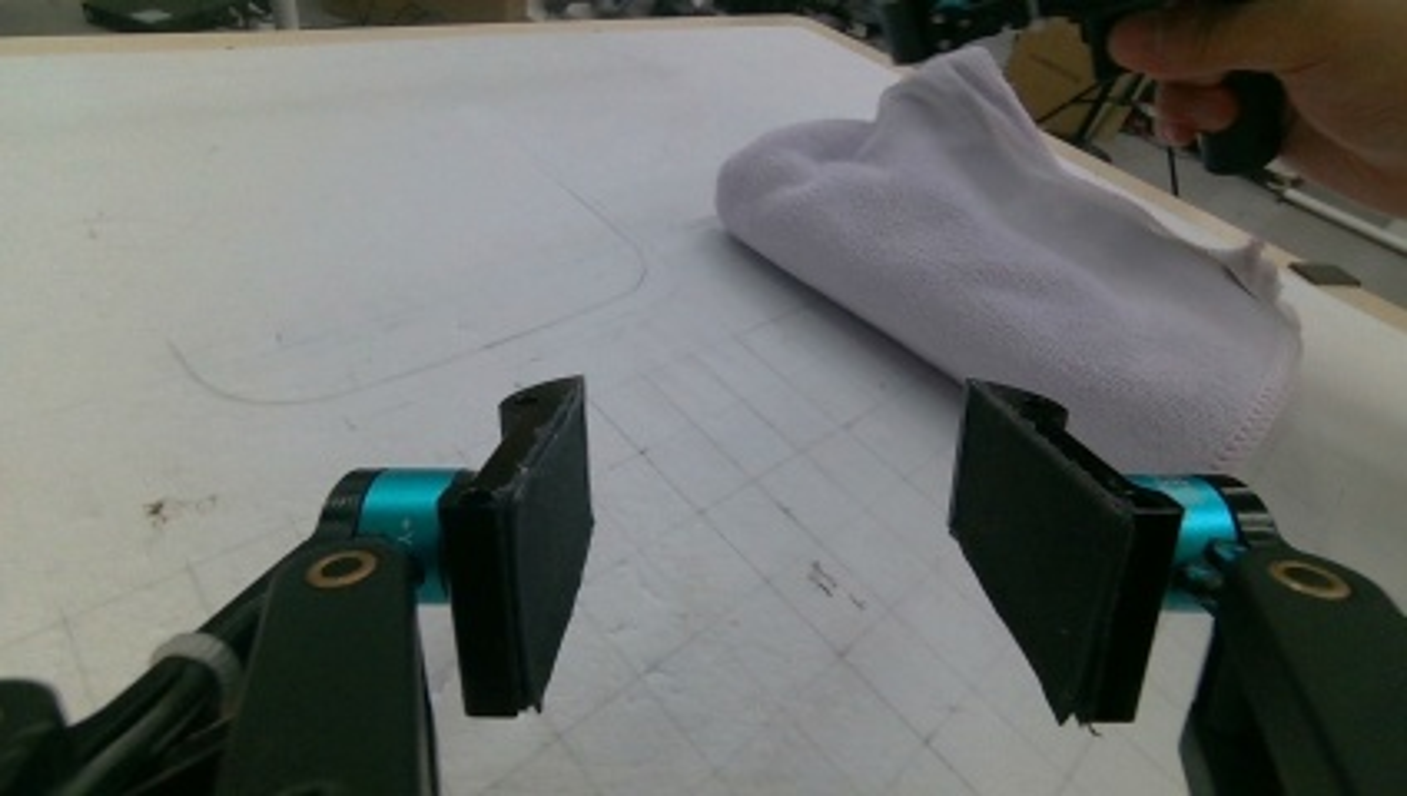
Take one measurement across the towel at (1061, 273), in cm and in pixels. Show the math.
Actual size ≈ 17.6 cm
Edge pixels: (820, 119), (1276, 411)
Apparent size = √((1276 − 820)² + (411 − 119)²) = 541 px
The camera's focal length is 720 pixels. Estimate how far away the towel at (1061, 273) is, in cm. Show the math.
Distance from the camera = focal length × actual size ÷ apparent size = 720 × 17.6 ÷ 541 = 23.4 cm
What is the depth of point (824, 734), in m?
0.146
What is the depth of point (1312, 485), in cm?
24.7
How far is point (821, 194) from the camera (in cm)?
24.9
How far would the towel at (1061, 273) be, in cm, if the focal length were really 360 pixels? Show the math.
Distance from the camera = focal length × actual size ÷ apparent size = 360 × 17.6 ÷ 541 = 11.7 cm
